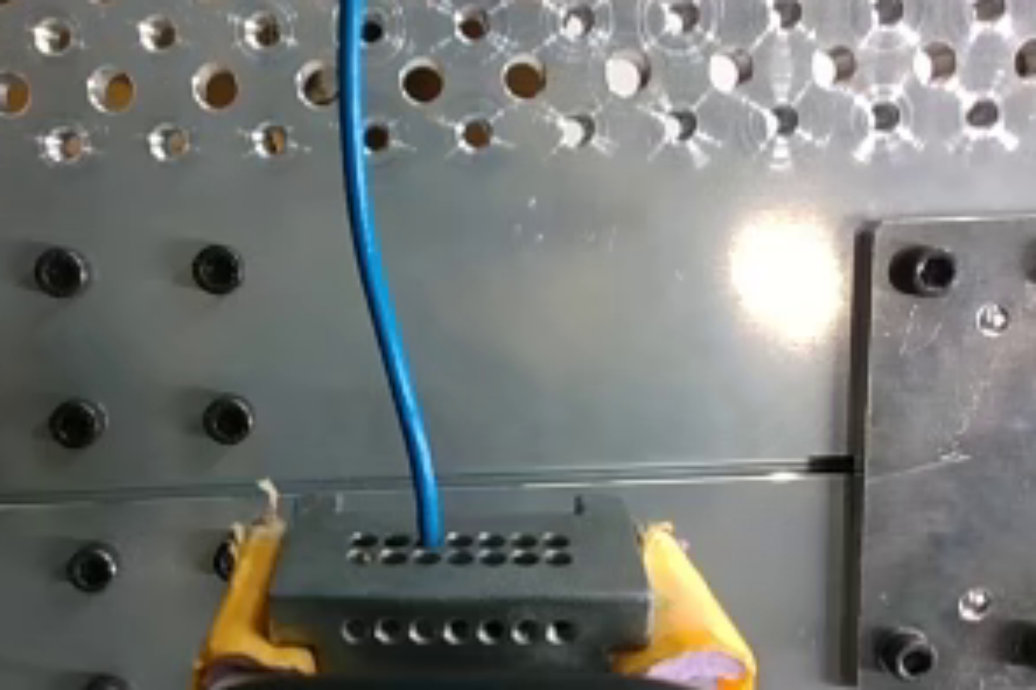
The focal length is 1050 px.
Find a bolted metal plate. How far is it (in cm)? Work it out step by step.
Pixel: (981, 352)
Edge pixels: (980, 686), (988, 217)
Size in pixels = √((988 − 980)² + (686 − 217)²) = 469 px
Real size ≈ 9.9 cm
Distance from the camera = focal length × real size ÷ size in pixels = 1050 × 9.9 ÷ 469 = 22.2 cm
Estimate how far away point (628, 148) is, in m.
0.209
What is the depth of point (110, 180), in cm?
20.7
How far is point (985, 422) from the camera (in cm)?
21.7
